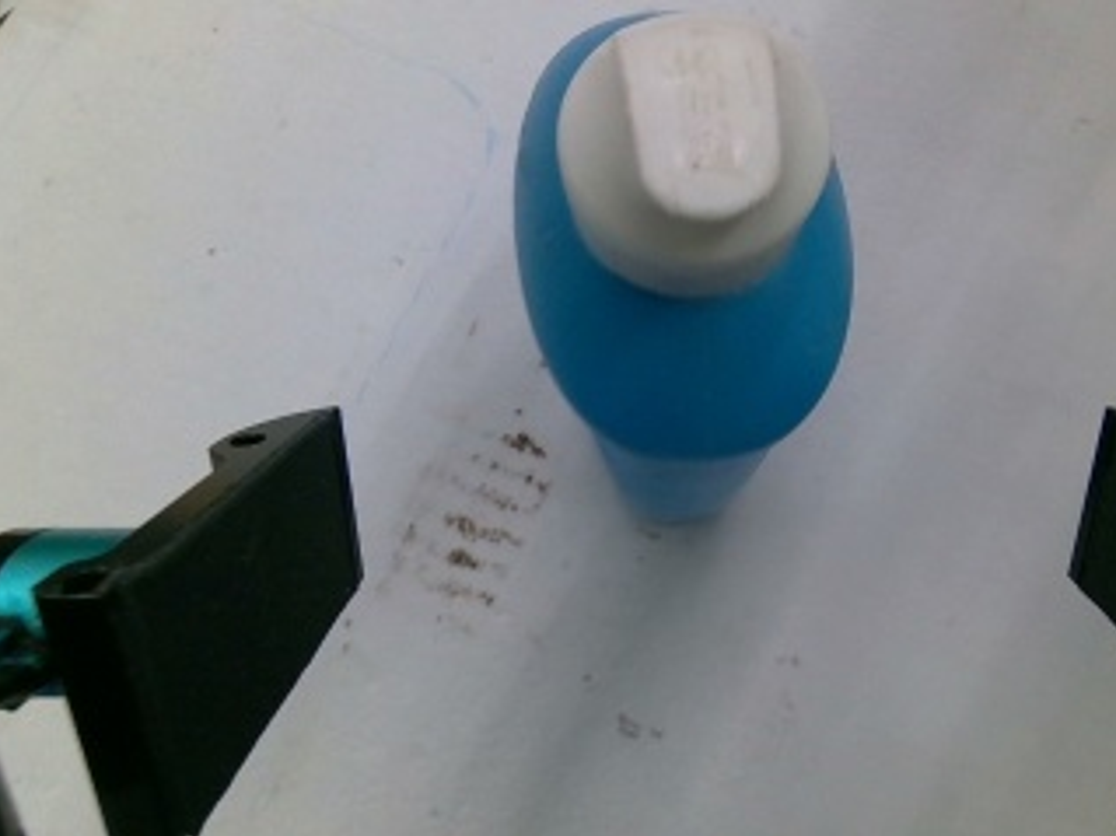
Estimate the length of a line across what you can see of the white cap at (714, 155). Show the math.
True size ≈ 3.1 cm
Edge pixels: (561, 155), (830, 155)
Size in the image = 830 - 561 = 269 px
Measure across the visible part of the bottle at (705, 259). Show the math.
True size ≈ 4.8 cm
Edge pixels: (525, 295), (847, 231)
Size in the image = sqrt((847 - 525)^2 + (295 - 231)^2) = 328 px
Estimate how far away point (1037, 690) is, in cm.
25.8
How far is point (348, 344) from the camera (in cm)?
27.8
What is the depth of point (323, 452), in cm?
9.2
